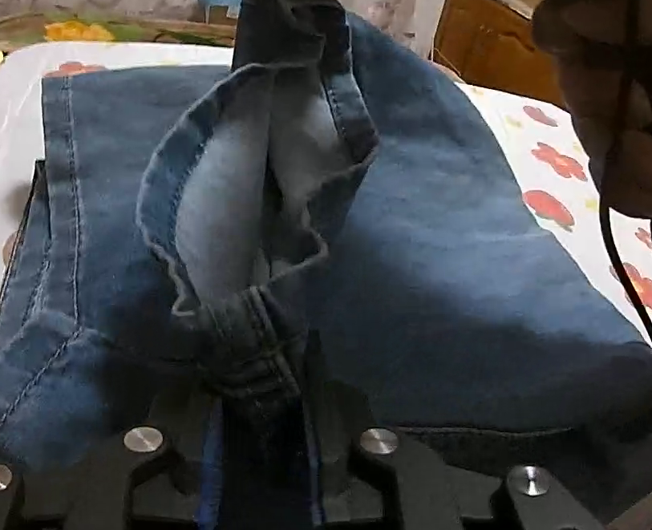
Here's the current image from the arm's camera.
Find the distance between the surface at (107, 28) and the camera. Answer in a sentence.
The surface at (107, 28) is at a depth of 42.5 inches.
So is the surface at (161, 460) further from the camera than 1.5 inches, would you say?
Yes
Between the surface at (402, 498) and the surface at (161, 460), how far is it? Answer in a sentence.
The distance of the surface at (161, 460) from the surface at (402, 498) is about 1.5 inches.
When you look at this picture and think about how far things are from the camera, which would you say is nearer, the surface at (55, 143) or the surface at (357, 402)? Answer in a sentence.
Between the surface at (357, 402) and the surface at (55, 143), the nearer to the camera turns out to be the surface at (357, 402).
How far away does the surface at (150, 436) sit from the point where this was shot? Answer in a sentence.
In camera coordinates, the surface at (150, 436) has a depth of 3.0 inches.
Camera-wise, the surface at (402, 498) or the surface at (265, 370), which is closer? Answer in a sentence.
Of the surface at (402, 498) and the surface at (265, 370), nearest the camera position is the surface at (402, 498).
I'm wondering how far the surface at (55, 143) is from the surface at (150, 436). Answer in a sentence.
From the surface at (150, 436) to the surface at (55, 143) it is 6.9 inches.
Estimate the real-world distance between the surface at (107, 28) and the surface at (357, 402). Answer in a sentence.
The estimated distance from the surface at (357, 402) to the surface at (107, 28) is 51.1 inches.
